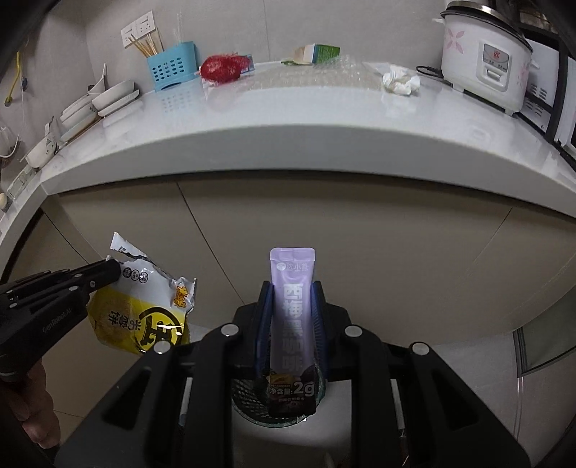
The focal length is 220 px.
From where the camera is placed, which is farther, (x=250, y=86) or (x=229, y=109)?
(x=250, y=86)

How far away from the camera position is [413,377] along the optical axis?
5.2 cm

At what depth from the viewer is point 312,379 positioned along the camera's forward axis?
0.336 feet

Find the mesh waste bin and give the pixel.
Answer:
[248, 400]

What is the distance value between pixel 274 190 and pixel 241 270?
0.568 feet

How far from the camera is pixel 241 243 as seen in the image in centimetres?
27.8

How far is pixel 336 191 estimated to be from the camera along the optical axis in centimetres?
19.2

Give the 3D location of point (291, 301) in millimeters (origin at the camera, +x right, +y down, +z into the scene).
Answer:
(-1, 38, 122)

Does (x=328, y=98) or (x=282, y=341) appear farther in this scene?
(x=328, y=98)

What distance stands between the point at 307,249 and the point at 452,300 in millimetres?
357

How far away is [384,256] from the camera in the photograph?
252 mm

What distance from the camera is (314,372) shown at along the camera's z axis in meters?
0.104

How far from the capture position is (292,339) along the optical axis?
11.1 centimetres

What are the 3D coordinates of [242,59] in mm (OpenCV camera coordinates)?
(-86, -293, 281)

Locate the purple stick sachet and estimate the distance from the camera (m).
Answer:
[292,298], 0.123 m

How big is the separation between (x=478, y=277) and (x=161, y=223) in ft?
1.601

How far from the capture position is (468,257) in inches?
8.92

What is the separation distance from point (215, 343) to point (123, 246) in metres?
0.156
